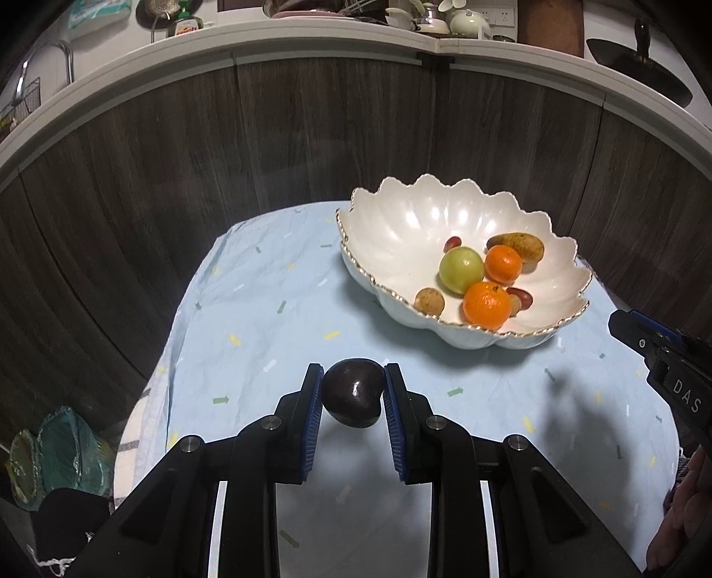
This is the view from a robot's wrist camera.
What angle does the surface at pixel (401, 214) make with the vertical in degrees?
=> approx. 40 degrees
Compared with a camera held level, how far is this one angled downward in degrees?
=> approx. 43 degrees
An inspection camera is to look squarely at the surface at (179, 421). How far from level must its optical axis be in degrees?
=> approx. 90 degrees
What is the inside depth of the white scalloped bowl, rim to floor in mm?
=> approx. 64 mm
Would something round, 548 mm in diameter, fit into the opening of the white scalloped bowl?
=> no
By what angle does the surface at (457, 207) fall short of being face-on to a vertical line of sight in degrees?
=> approx. 49 degrees
